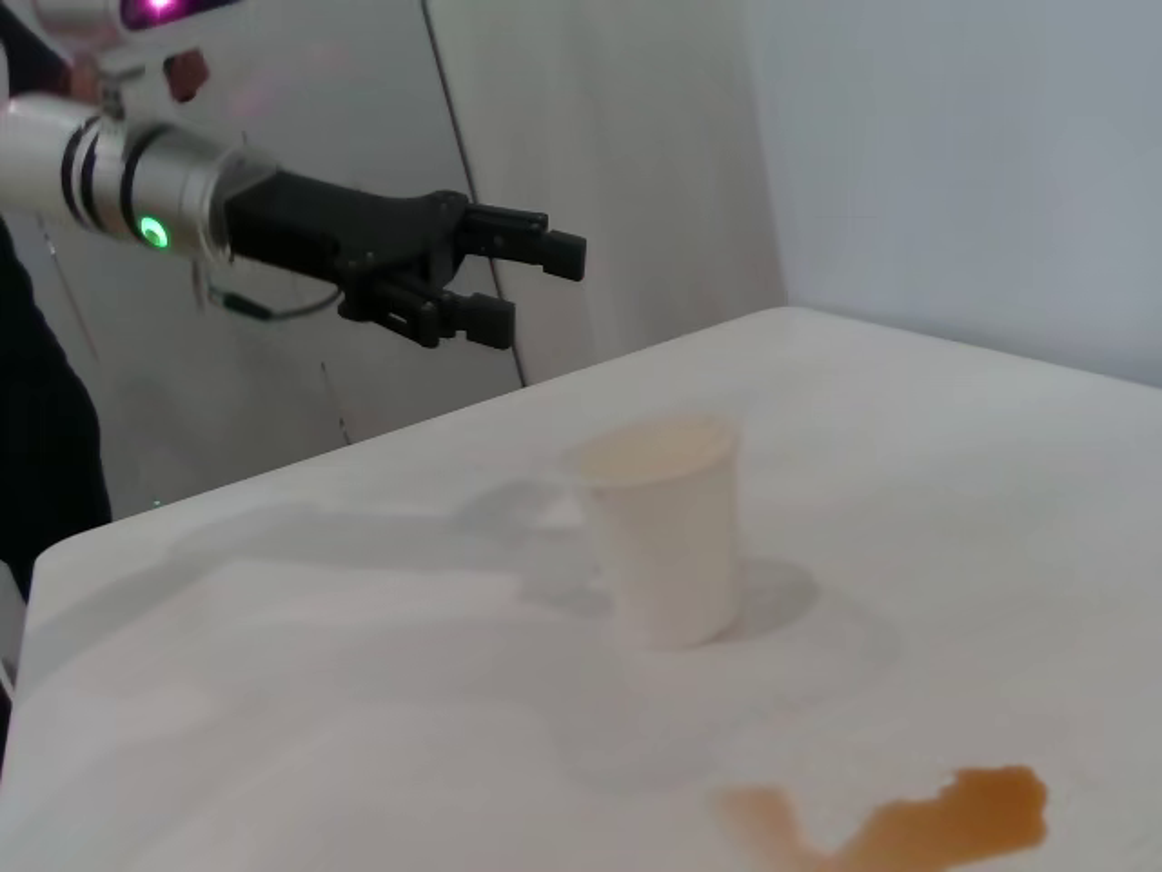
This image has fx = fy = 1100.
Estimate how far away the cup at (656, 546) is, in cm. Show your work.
Real size ≈ 9.4 cm
Endpoints: (653, 419), (659, 648)
Size in the image = √((659 − 653)² + (648 − 419)²) = 229 px
Depth = focal length × real size / size in the image = 1100 × 9.4 / 229 = 45.2 cm
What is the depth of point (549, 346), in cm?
172.0
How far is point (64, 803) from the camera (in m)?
0.432
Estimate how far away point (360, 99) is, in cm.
160.3
